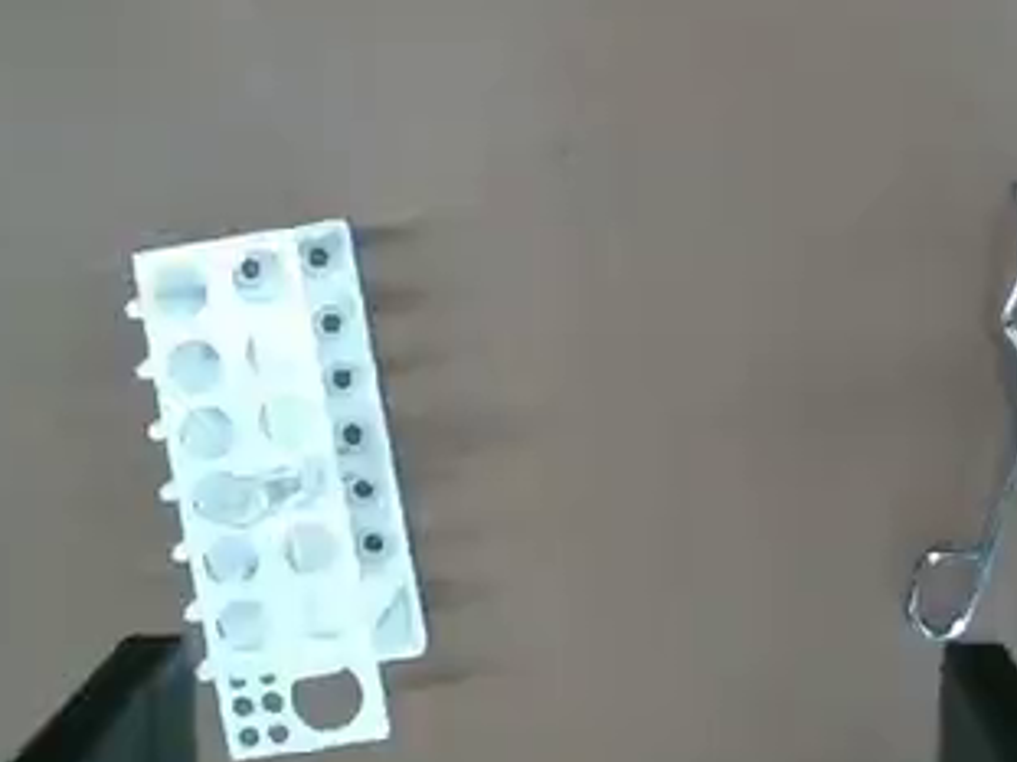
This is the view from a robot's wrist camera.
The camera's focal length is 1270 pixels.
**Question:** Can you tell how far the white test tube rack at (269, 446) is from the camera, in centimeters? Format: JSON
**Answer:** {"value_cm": 53.8}

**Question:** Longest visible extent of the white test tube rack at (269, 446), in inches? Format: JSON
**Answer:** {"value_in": 8.7}

